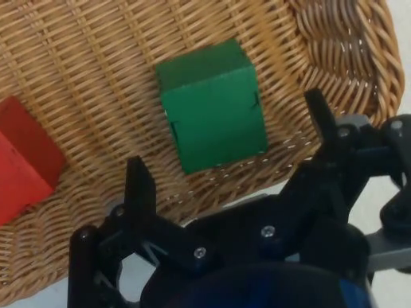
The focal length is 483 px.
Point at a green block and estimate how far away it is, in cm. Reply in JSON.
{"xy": [213, 106], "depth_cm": 25.2}
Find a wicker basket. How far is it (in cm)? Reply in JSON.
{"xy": [60, 49], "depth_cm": 28.6}
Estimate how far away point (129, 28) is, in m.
0.284
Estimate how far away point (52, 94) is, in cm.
29.6
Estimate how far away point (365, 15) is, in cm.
23.8
